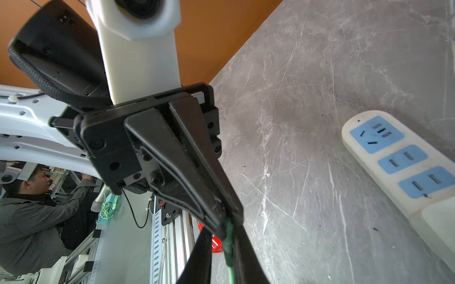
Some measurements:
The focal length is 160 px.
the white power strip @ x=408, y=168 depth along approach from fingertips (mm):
64
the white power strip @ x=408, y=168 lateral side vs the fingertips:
right
